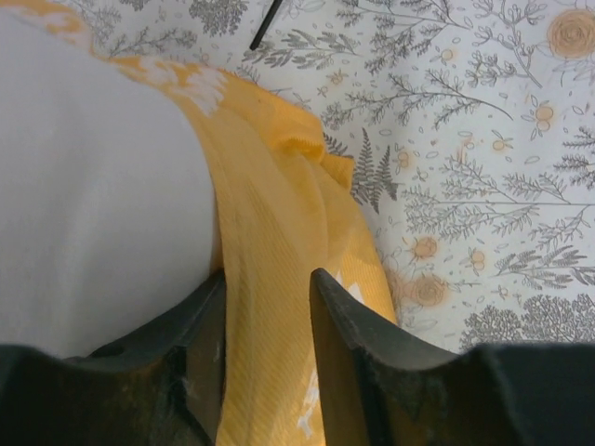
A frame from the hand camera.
From this vantage point, how far off is the point at (250,61) in m?
approx. 0.385 meters
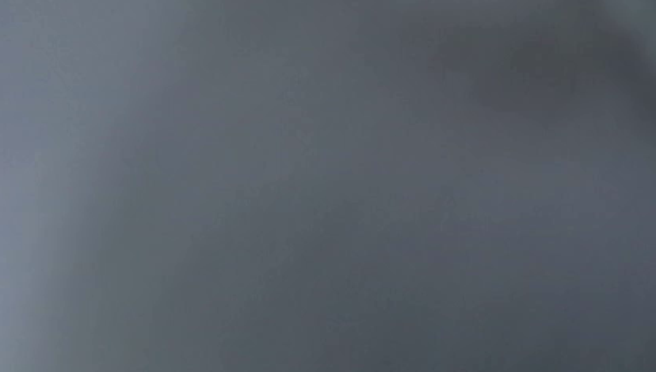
From this vantage point, how far off is the point at (18,170) in m?
approx. 0.186 meters
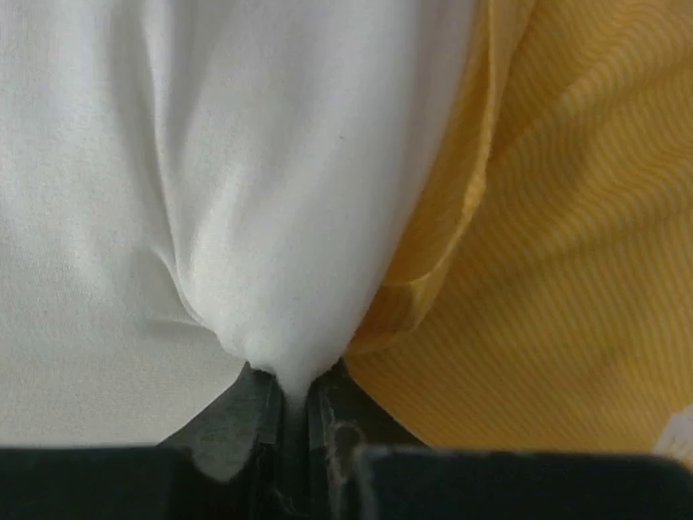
From this vantage point, how far off is the point at (298,253) in m?
approx. 0.117 meters
